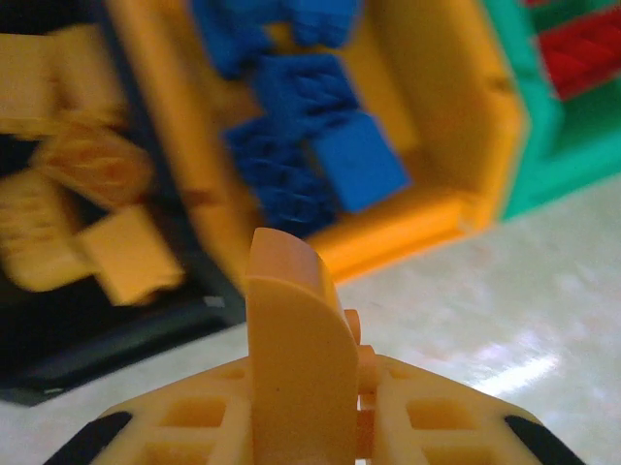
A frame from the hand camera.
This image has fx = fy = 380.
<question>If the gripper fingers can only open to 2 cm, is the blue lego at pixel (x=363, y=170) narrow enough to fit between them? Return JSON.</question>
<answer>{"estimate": false}</answer>
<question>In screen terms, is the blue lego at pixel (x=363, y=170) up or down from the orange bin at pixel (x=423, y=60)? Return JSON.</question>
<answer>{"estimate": "down"}</answer>
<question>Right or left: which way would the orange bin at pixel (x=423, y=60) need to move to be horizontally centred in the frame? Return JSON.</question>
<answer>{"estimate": "left"}</answer>
